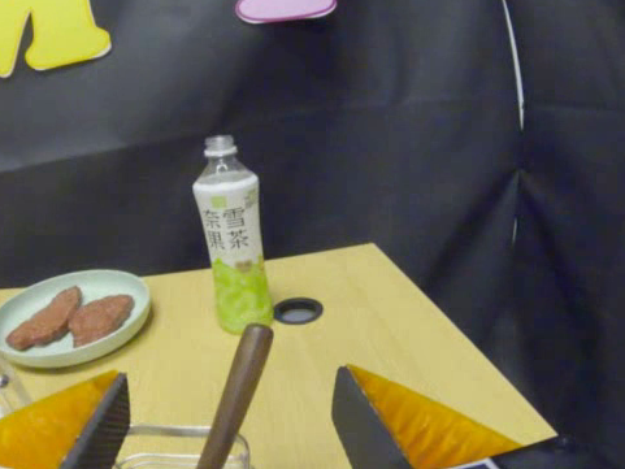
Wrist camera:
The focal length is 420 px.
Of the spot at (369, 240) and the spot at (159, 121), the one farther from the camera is the spot at (369, 240).
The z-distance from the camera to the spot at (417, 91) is 0.651 meters.
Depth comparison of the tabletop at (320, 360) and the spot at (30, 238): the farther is the spot at (30, 238).
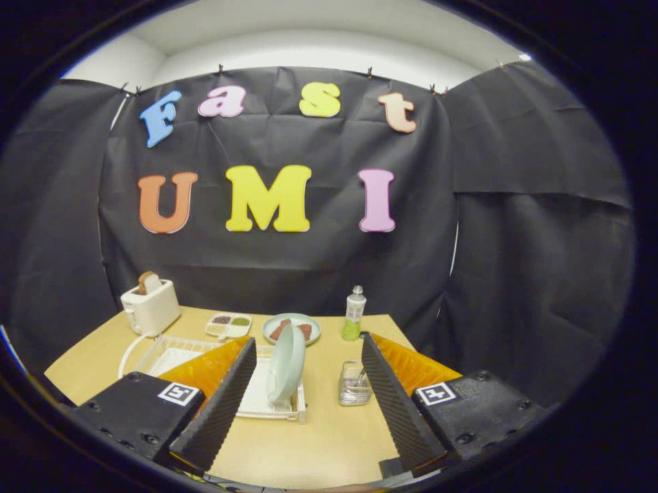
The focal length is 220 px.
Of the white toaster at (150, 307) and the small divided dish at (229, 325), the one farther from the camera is the small divided dish.
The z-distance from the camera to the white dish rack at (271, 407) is 0.330 meters.
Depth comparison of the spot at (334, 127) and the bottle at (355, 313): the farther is the spot at (334, 127).
